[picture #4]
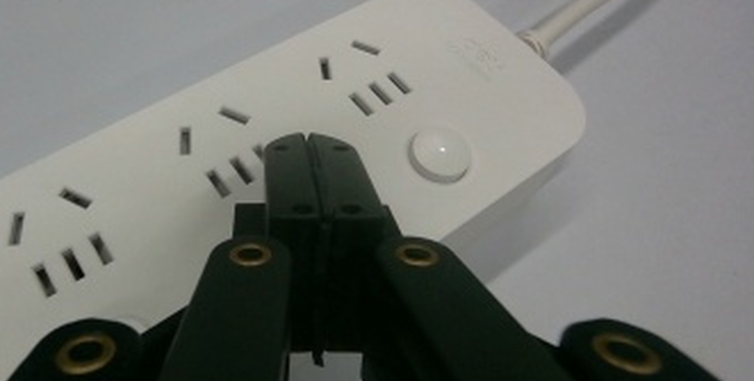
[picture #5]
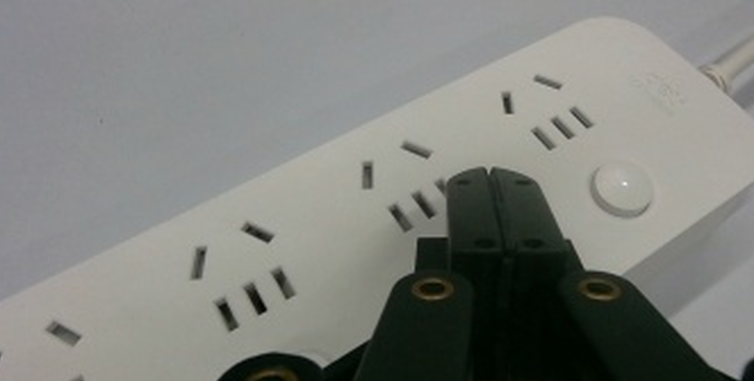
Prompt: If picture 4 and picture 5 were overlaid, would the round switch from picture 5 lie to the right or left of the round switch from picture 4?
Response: right

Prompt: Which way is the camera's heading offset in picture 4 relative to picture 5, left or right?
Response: right

